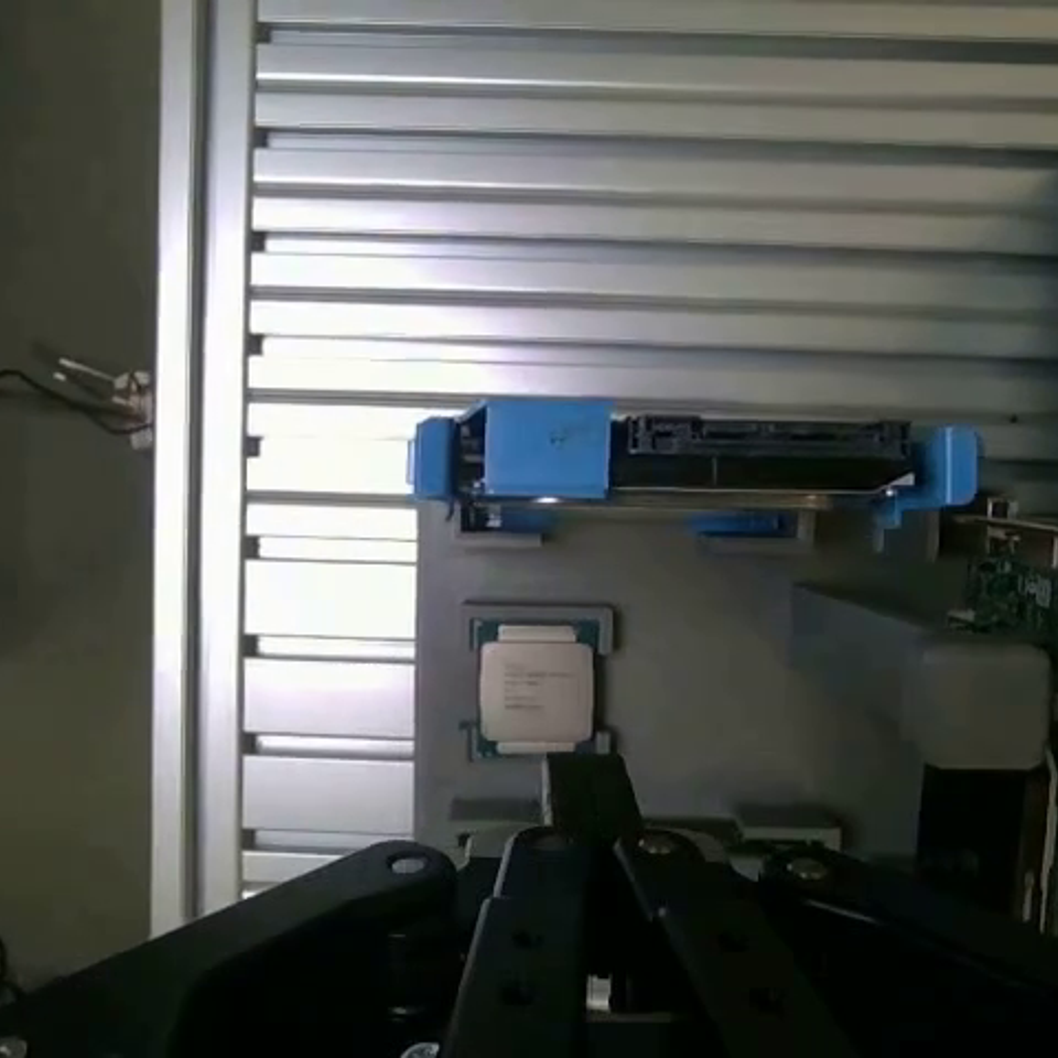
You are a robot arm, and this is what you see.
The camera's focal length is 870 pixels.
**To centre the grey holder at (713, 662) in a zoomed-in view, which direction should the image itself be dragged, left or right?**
left

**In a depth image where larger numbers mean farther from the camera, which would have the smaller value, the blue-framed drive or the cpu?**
the blue-framed drive

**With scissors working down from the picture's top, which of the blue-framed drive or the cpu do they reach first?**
the blue-framed drive

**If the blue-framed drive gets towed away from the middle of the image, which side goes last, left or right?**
left

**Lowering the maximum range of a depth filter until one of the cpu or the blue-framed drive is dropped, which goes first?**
the cpu

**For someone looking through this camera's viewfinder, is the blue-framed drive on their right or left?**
right

